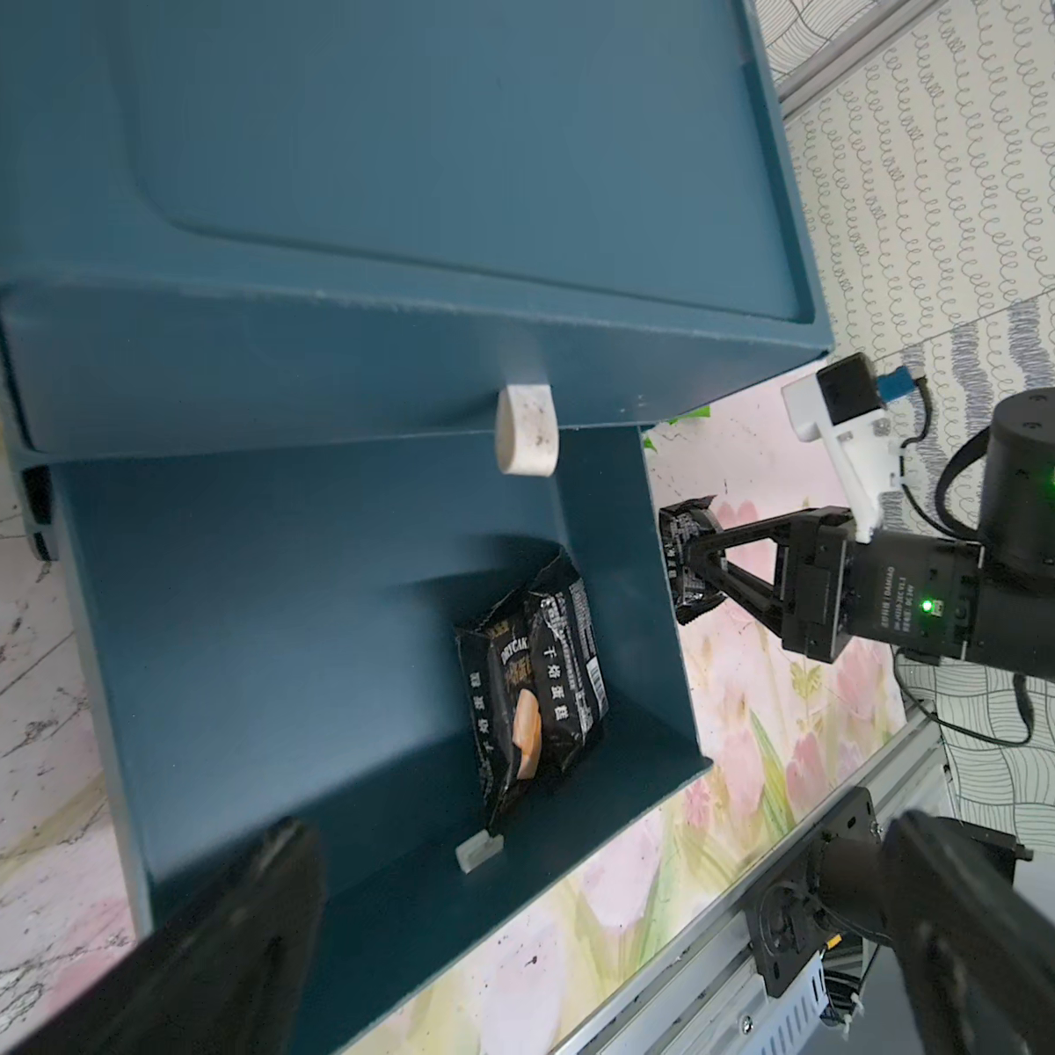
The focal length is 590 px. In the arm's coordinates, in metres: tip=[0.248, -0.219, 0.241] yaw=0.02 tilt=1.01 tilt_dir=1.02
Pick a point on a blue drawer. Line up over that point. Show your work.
Blue drawer: pixel (289, 646)
Going straight down, the gripper lands at: (310, 783)
Offset right in the picture ≈ -0.014 m
Offset up in the picture ≈ 0.044 m
Picture right, in the arm's axes = (cos(yaw), sin(yaw)) = (cos(0.02), sin(0.02)) = (1.000, 0.020)
Picture up, in the arm's axes = (-sin(yaw), cos(yaw)) = (-0.020, 1.000)
Move = offset right × picture right + offset up × picture up = -0.014 × (1.000, 0.020) + 0.044 × (-0.020, 1.000) = (-0.015, 0.044) m
New position = tip + move = (0.248, -0.219) + (-0.015, 0.044) = (0.233, -0.175) m
Length of the move = √((-0.015)² + 0.044²) = 0.046 m
Already lined up (within 0.02 m)? 0.046 ≥ 0.02, so no
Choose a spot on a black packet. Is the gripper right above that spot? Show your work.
Black packet: pixel (571, 690)
Going straight down, the gripper lands at: (310, 783)
Offset right in the picture ≈ 0.087 m
Offset up in the picture ≈ 0.031 m
Picture right, in the arm's axes = (cos(yaw), sin(yaw)) = (cos(0.02), sin(0.02)) = (1.000, 0.020)
Picture up, in the arm's axes = (-sin(yaw), cos(yaw)) = (-0.020, 1.000)
Move = offset right × picture right + offset up × picture up = 0.087 × (1.000, 0.020) + 0.031 × (-0.020, 1.000) = (0.086, 0.033) m
New position = tip + move = (0.248, -0.219) + (0.086, 0.033) = (0.334, -0.186) m
Length of the move = √(0.086² + 0.033²) = 0.092 m
Lined up (within 0.02 m)? 0.092 ≥ 0.02, so no
